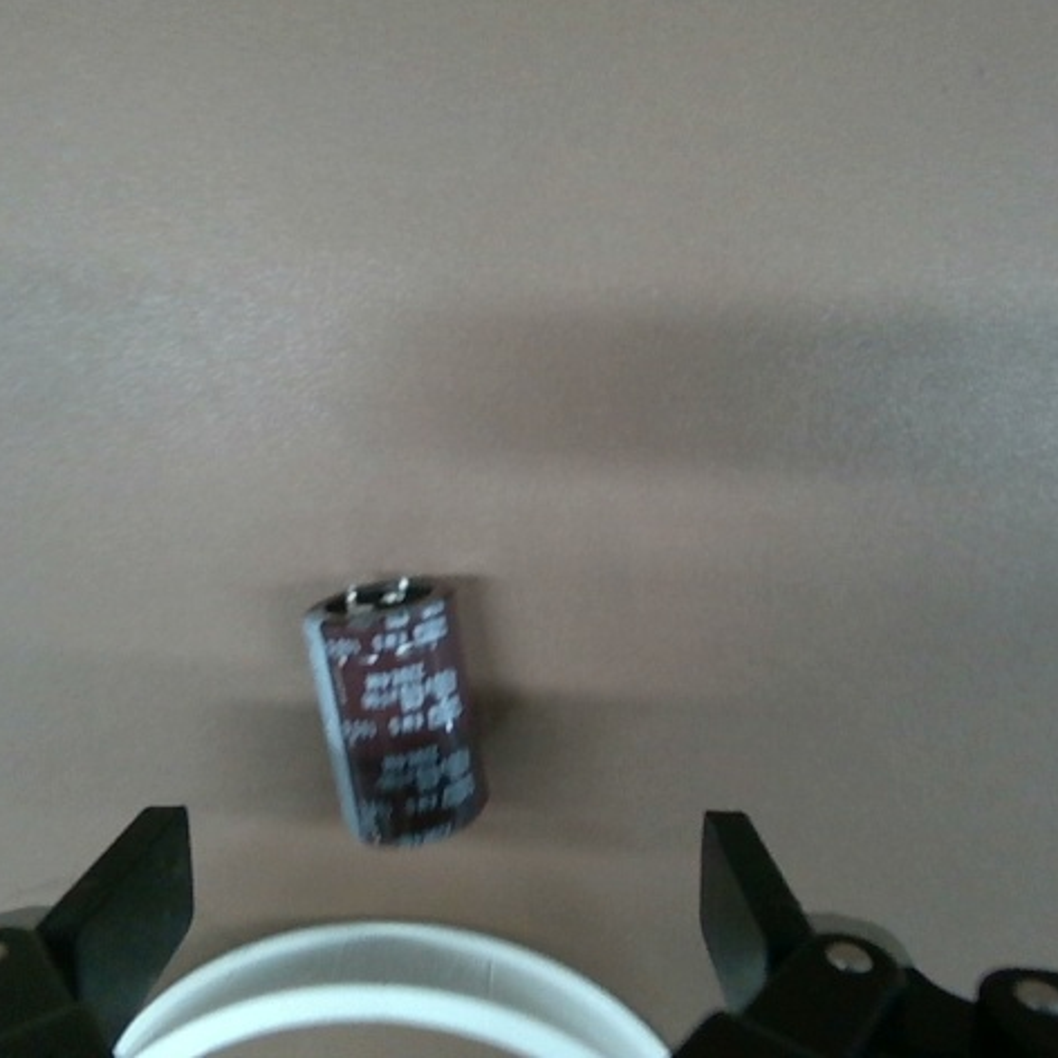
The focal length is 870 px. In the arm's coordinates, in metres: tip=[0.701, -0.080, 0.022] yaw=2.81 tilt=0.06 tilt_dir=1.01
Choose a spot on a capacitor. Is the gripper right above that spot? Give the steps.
Capacitor: at (397, 713)
Spot straight below the gripper: (447, 849)
Gap right in the picture ≈ -0.008 m
Gap up in the picture ≈ 0.028 m
Picture right, in the arm's axes = (cos(yaw), sin(yaw)) = (cos(2.81), sin(2.81)) = (-0.946, 0.326)
Picture up, in the arm's axes = (-sin(yaw), cos(yaw)) = (-0.326, -0.946)
Move = gap right × picture right + gap up × picture up = -0.008 × (-0.946, 0.326) + 0.028 × (-0.326, -0.946) = (-0.002, -0.029) m
Goal = tip + move = (0.701, -0.080) + (-0.002, -0.029) = (0.699, -0.109) m
Length of the move = √((-0.002)² + (-0.029)²) = 0.029 m
Lined up (within 0.02 m)? 0.029 ≥ 0.02, so no
